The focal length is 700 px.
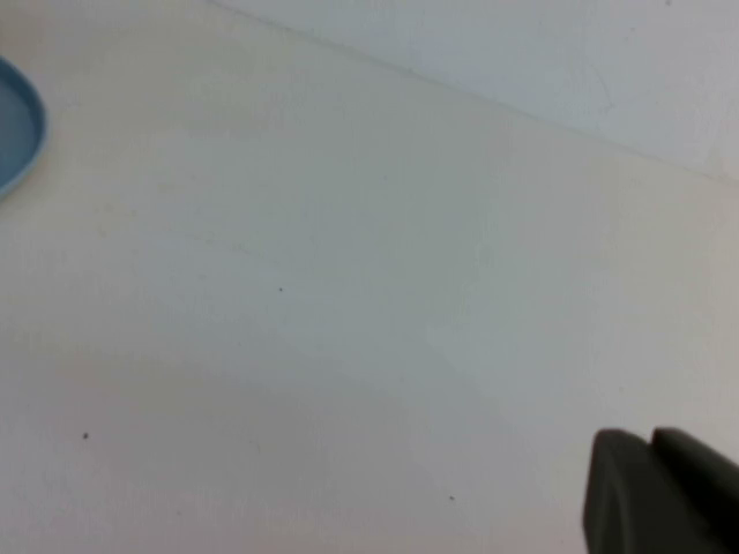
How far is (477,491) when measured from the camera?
282 mm

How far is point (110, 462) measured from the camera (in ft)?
0.78

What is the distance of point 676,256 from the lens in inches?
18.57

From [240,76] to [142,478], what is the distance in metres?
0.29

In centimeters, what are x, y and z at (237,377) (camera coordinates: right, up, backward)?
(-5.2, -3.4, -28.1)

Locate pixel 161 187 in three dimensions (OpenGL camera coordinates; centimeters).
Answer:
(-10.2, 5.2, -34.7)

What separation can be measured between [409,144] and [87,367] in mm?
268

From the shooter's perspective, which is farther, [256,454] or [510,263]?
[510,263]

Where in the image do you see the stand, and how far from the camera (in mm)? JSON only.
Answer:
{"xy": [17, 128], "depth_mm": 341}

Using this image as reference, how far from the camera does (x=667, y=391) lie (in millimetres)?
370

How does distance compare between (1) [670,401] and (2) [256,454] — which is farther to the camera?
(1) [670,401]

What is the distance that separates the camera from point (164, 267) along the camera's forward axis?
0.31m

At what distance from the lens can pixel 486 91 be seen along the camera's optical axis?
536mm

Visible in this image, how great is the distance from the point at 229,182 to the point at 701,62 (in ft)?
1.18

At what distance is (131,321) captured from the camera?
283 mm

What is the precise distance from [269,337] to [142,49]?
23.4 cm

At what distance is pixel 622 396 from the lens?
1.161ft

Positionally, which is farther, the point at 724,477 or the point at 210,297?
the point at 210,297
